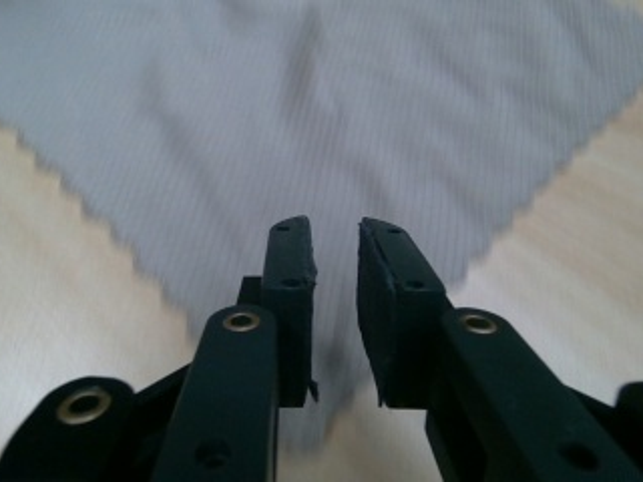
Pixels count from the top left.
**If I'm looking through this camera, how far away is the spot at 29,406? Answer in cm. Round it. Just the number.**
11

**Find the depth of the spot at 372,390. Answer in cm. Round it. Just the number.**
12

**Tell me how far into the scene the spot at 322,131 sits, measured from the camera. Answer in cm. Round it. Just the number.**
17

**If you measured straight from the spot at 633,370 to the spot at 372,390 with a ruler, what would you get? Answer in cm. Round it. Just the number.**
8

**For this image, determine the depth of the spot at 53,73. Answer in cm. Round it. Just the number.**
17

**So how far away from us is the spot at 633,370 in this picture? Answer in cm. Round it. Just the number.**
13

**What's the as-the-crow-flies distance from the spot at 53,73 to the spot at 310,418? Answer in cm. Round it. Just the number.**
16

